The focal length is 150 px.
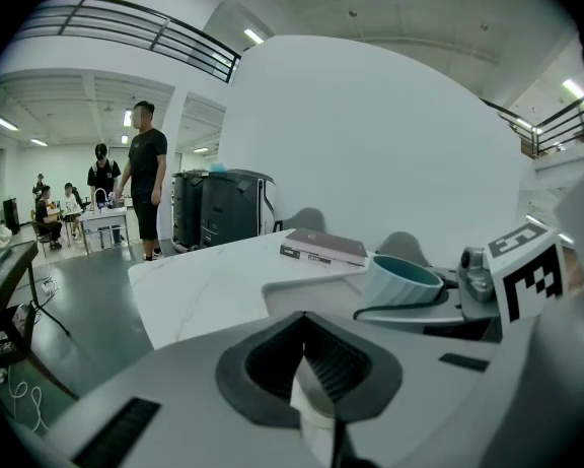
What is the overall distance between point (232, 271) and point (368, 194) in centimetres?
132.7

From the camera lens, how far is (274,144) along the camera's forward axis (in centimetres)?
172.4

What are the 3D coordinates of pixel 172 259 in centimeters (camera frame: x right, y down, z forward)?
(-29.8, 6.2, 32.9)

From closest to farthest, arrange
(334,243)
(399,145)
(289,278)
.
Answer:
1. (289,278)
2. (334,243)
3. (399,145)

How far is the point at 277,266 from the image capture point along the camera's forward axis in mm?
391

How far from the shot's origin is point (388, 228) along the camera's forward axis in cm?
121.3

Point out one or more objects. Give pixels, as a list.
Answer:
- cup (409, 279)
- person (143, 184)

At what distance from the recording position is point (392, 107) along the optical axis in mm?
1003

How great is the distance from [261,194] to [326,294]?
1292 mm

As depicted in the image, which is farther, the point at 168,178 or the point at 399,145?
the point at 168,178

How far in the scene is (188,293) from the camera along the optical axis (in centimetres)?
23.2

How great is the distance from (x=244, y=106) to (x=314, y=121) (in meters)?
1.325

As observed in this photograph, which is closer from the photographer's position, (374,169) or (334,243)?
(334,243)

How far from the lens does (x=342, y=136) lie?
1.306 metres

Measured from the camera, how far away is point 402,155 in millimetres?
1061

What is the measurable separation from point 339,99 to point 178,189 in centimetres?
209.9

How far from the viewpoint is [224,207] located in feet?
4.020

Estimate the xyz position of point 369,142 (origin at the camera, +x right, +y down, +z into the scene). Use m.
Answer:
(0.701, -0.845, 1.186)
